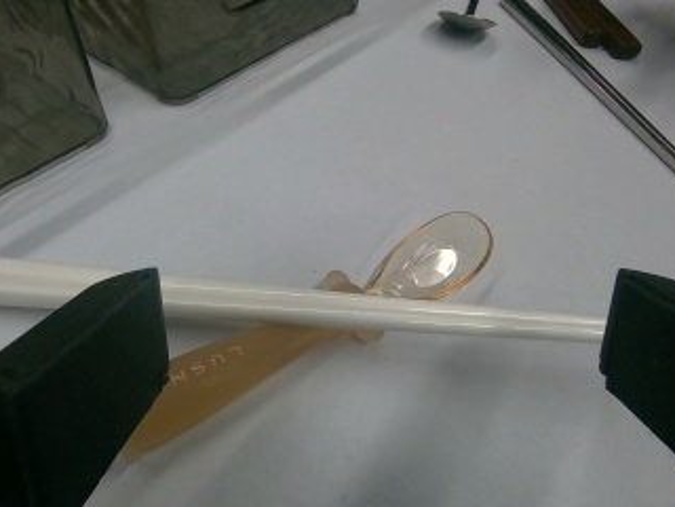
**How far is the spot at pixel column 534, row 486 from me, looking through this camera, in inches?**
That's 5.0 in.

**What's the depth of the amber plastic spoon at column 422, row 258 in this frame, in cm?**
Around 17.3 cm.

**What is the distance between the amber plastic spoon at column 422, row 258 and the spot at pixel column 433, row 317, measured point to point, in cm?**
Around 3.6 cm, point to point.

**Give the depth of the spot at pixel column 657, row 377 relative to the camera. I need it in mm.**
Maybe 74 mm.

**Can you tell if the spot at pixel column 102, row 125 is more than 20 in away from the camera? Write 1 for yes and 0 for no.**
0

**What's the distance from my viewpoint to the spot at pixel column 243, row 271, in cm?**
It's roughly 16.1 cm from the lens.

